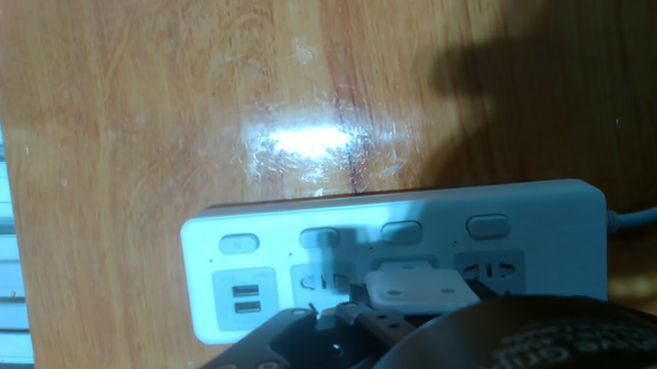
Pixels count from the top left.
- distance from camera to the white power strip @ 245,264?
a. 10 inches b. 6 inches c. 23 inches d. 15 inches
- a.
